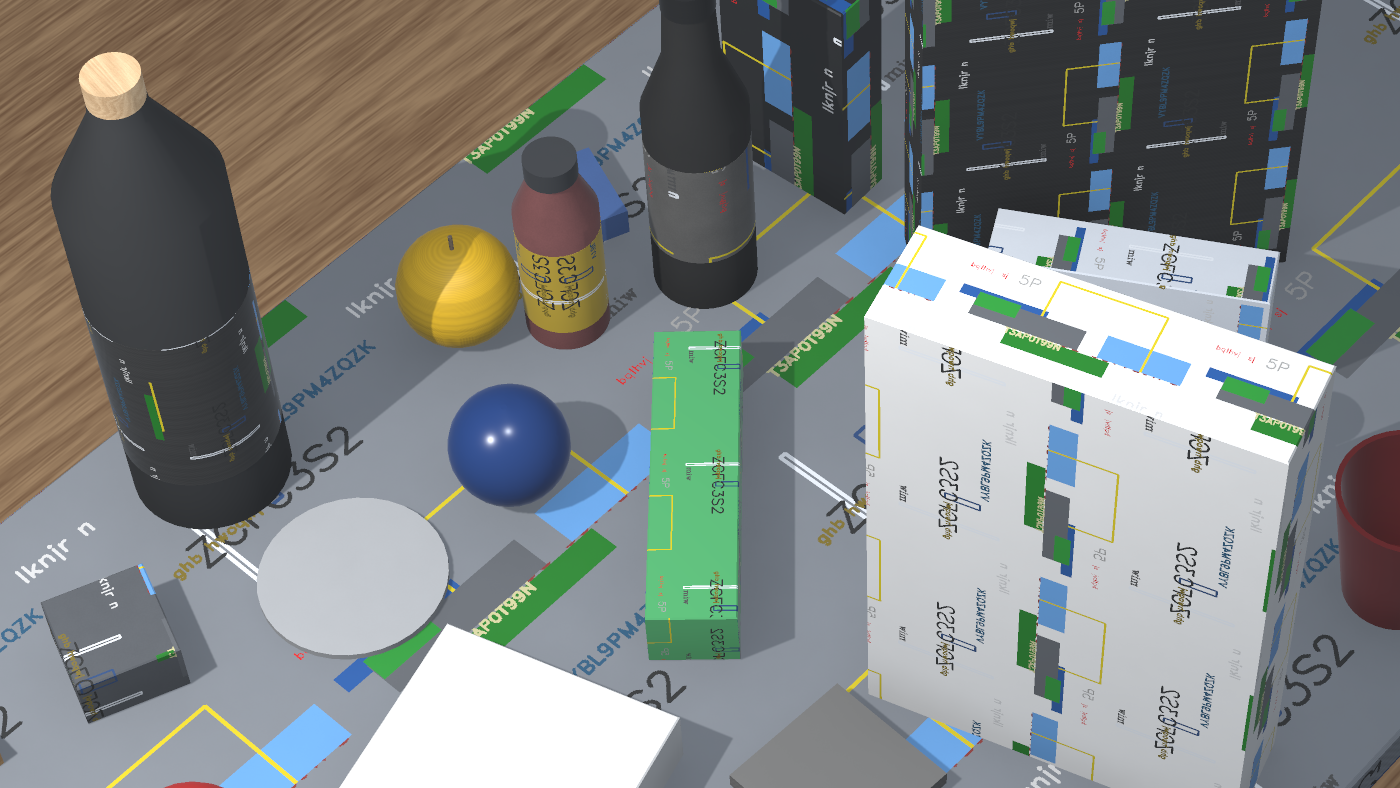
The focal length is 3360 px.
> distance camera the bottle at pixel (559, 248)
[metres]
1.83 m
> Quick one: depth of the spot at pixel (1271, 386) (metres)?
1.47 m
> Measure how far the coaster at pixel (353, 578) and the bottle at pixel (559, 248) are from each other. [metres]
0.21 m
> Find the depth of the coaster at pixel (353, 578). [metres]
1.80 m
